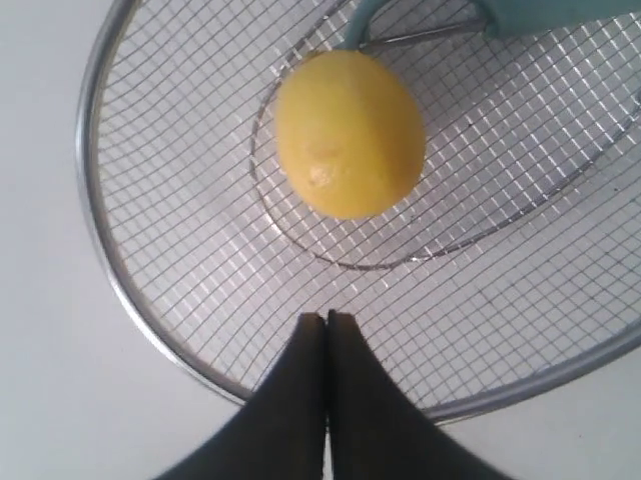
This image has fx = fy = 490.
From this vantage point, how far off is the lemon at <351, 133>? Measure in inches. Roughly 6.4 in.
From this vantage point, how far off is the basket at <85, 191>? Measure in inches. Roughly 6.4 in.
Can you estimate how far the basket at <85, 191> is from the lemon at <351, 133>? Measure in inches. The distance is about 3.5 in.
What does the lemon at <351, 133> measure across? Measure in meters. Roughly 0.053 m.
